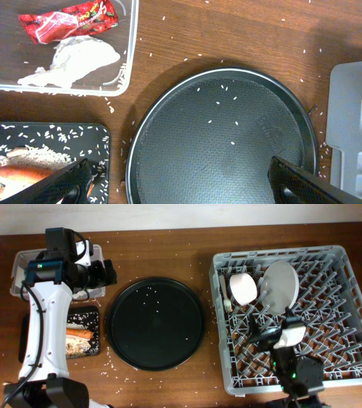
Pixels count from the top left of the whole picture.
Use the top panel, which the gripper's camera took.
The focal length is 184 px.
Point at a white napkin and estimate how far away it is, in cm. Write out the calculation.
Location: (80, 59)
Endpoints: (56, 47), (75, 81)
Size in pixels = √((75 - 56)² + (81 - 47)²) = 39 px
Physical size ≈ 6.0 cm
Depth = focal length × physical size / size in pixels = 184 × 6.0 / 39 = 28.3 cm
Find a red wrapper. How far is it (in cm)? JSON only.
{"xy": [68, 20], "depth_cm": 27.5}
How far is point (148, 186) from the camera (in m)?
0.31
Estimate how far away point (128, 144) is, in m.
0.31
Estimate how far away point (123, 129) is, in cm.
30.5
